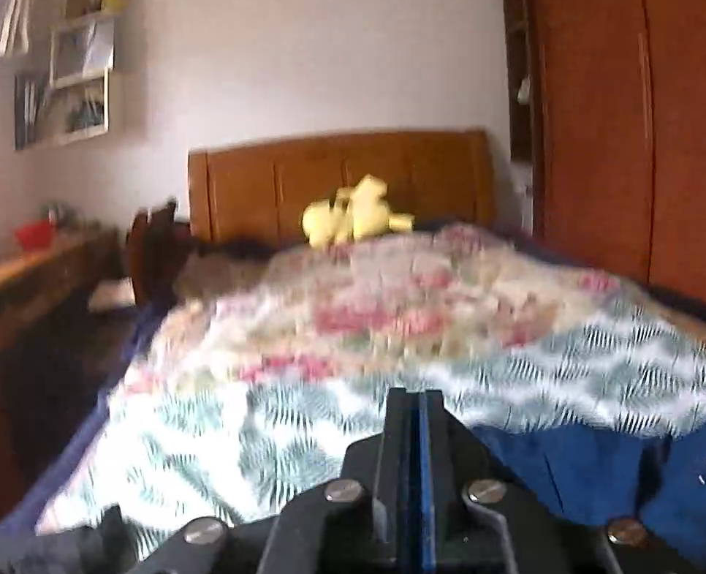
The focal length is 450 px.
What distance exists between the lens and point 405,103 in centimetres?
206.5

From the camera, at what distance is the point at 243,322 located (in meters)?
1.263

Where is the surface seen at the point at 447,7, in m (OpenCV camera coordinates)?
(0.438, -1.432, 1.941)

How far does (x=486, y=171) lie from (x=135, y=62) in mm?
1856

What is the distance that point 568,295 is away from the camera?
1.078 meters

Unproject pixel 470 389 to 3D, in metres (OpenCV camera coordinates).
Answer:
(0.216, 0.192, 0.805)

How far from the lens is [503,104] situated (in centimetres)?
211.7

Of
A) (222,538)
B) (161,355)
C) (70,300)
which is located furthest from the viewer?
(70,300)

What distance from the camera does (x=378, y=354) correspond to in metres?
0.994

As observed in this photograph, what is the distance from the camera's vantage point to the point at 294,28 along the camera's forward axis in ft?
6.231

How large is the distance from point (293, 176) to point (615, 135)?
136.8 cm

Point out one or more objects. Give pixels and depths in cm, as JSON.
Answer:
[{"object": "tall wooden wardrobe", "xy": [699, 92], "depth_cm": 84.6}, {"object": "yellow plush toy", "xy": [356, 220], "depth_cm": 188.5}, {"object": "wooden headboard", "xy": [341, 172], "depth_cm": 202.4}]

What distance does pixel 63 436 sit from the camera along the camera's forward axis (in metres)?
0.813

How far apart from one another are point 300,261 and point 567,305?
102.9cm

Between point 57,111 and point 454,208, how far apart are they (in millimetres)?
1997

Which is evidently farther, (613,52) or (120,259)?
(120,259)

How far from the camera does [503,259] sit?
156.5 centimetres

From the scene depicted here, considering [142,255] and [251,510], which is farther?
[142,255]
